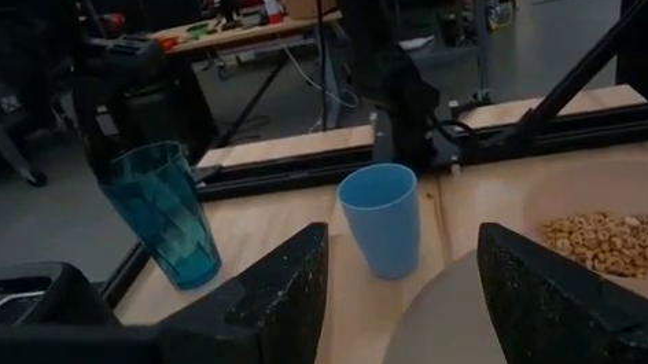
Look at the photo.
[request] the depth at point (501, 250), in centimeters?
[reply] roughly 9 centimeters
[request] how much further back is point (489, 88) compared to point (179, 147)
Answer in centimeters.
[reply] roughly 215 centimeters
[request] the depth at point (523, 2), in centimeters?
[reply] roughly 406 centimeters
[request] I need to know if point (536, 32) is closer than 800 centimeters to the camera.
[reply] yes
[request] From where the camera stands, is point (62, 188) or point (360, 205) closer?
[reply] point (360, 205)
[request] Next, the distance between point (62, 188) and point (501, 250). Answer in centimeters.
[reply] roughly 332 centimeters
